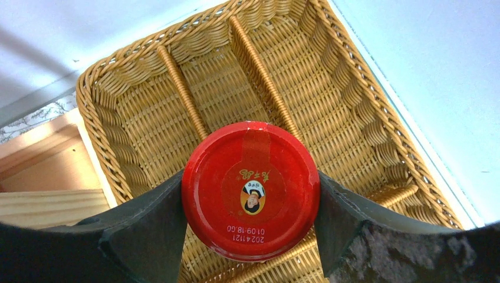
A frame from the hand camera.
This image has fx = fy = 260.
Input: Determine whether the red-lidded jar is wider than 6.1 in. (yes/no)
Output: no
Input: Seen from the camera, which is farther off, the wicker basket or the red-lidded jar?
Output: the wicker basket
